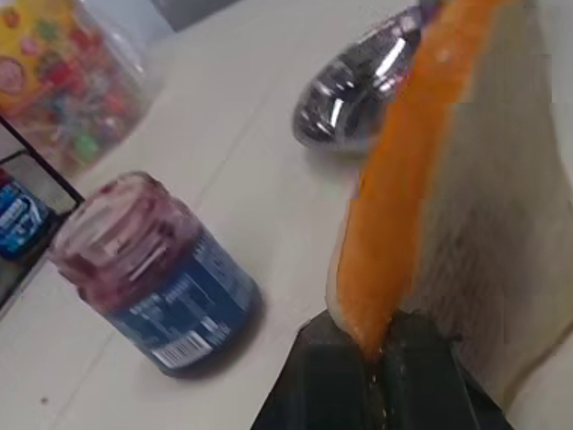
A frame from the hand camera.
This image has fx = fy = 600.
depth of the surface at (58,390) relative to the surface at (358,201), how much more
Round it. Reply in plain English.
By about 25 centimetres.
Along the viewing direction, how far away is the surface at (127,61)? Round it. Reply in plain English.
About 67 centimetres from the camera.
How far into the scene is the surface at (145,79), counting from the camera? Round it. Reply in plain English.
Close to 69 centimetres.
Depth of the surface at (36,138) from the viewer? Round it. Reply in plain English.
Somewhere near 61 centimetres.
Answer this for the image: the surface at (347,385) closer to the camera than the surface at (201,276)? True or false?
True
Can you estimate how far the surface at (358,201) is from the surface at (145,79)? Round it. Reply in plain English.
About 65 centimetres.
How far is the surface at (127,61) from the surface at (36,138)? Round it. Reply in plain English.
Around 13 centimetres.
